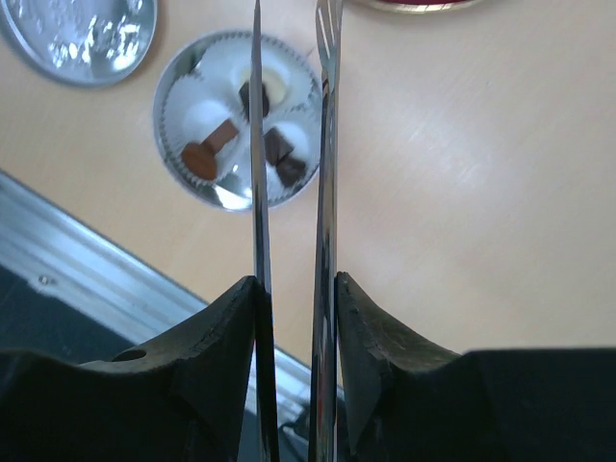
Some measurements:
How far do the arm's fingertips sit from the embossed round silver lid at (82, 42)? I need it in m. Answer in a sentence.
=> The Euclidean distance from the gripper fingertips to the embossed round silver lid at (82, 42) is 0.310 m.
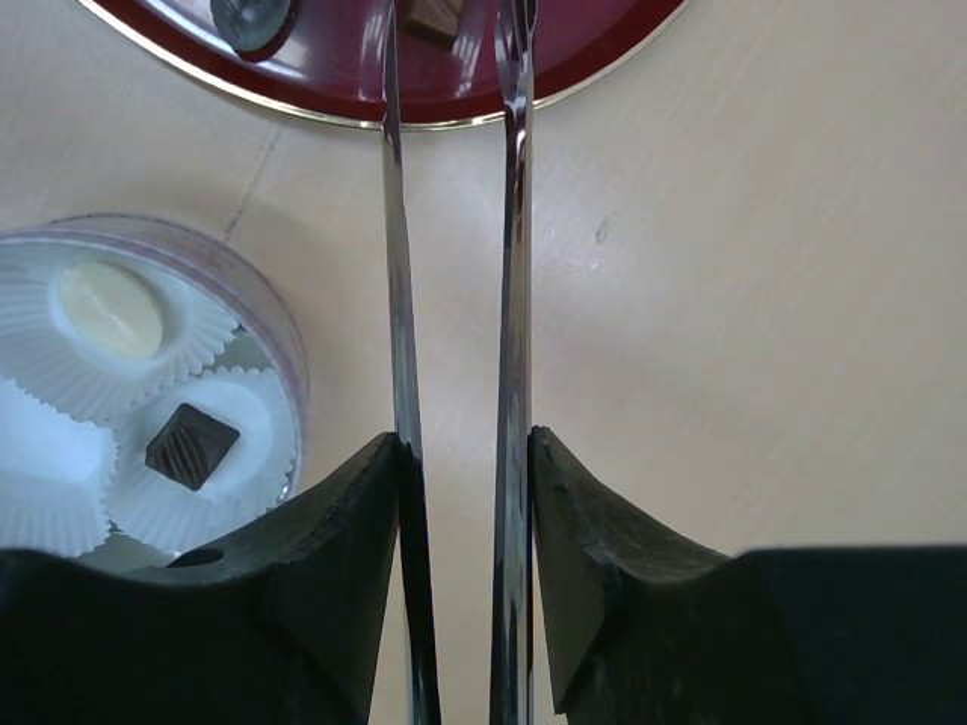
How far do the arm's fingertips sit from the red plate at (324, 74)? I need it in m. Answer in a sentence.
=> The Euclidean distance from the gripper fingertips to the red plate at (324, 74) is 0.156 m.
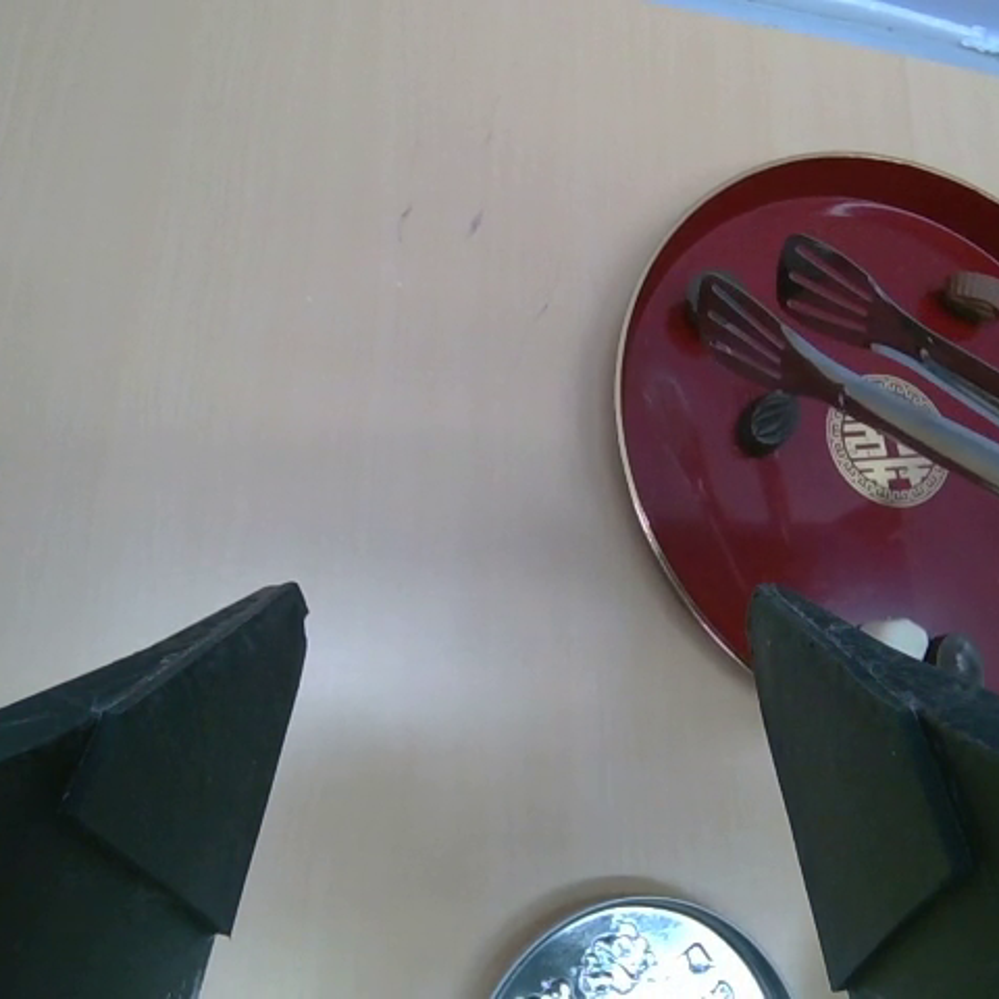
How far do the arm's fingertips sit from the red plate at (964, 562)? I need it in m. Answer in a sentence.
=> The Euclidean distance from the gripper fingertips to the red plate at (964, 562) is 0.326 m.
